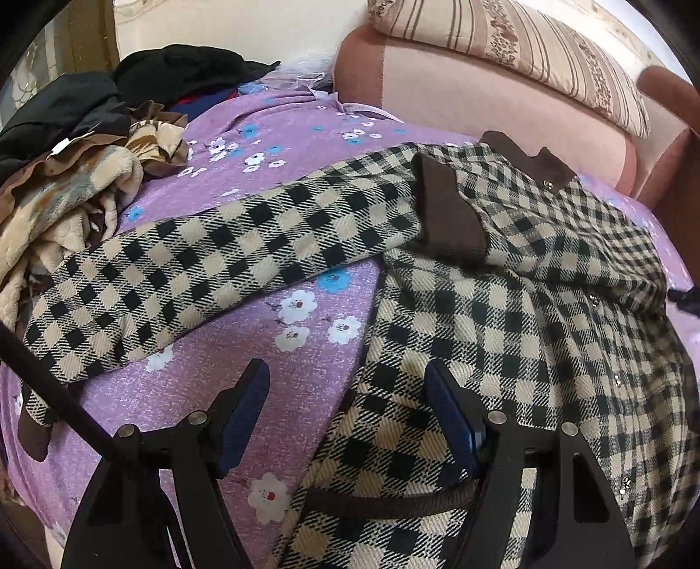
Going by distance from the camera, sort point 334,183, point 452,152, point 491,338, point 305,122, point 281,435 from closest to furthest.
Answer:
point 281,435, point 491,338, point 334,183, point 452,152, point 305,122

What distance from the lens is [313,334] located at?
15.7cm

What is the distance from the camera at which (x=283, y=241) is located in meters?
0.15

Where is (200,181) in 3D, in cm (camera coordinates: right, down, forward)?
(-17.2, -13.0, 26.1)

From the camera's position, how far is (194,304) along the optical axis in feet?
0.47

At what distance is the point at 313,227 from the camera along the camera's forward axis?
15.7 centimetres

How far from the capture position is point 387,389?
126 mm

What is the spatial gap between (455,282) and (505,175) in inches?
7.94

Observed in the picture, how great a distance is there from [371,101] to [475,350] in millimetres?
487

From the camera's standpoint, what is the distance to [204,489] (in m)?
0.04

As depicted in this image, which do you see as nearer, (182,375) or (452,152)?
(182,375)

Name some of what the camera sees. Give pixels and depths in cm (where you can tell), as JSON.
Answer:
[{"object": "striped pillow", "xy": [525, 47]}, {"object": "purple flowered bedspread", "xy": [271, 144], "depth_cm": 31.2}, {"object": "black-and-beige checked coat", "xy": [503, 314], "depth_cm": 14.8}, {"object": "pink headboard", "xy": [481, 91], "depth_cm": 35.4}]

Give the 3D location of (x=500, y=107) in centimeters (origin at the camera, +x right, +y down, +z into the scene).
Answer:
(29.3, -35.7, 36.4)

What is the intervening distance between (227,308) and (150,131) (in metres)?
0.33

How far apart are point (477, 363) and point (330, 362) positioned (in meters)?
0.08

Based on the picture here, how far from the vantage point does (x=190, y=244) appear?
0.14m

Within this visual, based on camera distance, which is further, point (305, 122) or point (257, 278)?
point (305, 122)

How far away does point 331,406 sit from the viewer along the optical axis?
0.431ft
